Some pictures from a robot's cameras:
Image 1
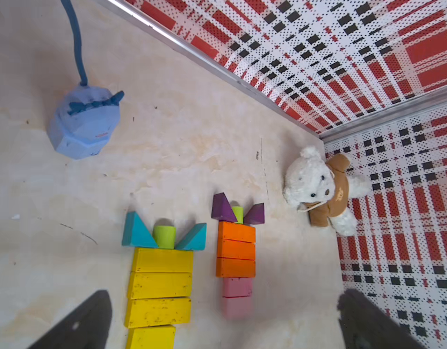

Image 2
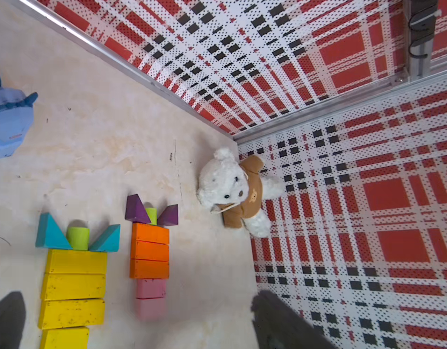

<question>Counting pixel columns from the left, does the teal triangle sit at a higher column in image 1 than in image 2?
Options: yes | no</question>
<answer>yes</answer>
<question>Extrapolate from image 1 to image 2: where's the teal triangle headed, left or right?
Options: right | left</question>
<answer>left</answer>
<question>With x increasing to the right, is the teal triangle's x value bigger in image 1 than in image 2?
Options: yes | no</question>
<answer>yes</answer>
